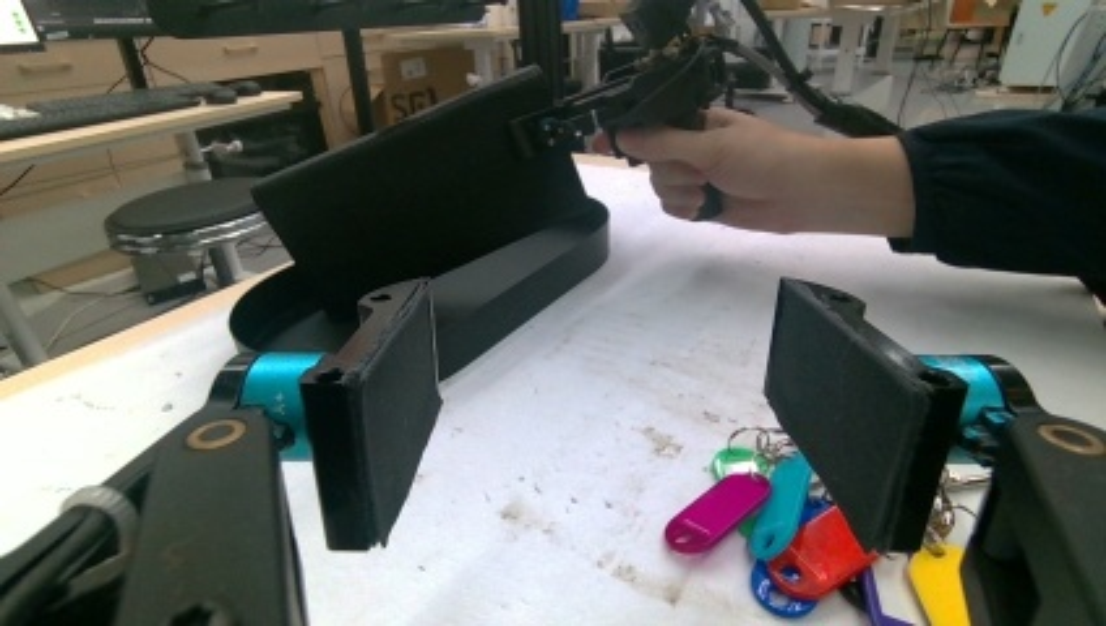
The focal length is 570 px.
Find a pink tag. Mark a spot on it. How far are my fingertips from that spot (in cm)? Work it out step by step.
Where the fingertips would meet: at (601, 350), depth ≈ 11.4 cm
Pink tag: at (731, 502), depth ≈ 21.2 cm
Ahead = object depth - fingertip depth = 21.2 - 11.4 = 9.8 cm
Right of the fingertips ≈ 5.7 cm
Down from the fingertips ≈ 6.4 cm
Straight-line distance = √(ahead² + right² + down²) = √(9.8² + 5.7² + 6.4²) = 13.0 cm
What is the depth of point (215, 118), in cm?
135.0
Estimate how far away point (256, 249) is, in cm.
226.5
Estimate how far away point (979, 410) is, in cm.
7.7
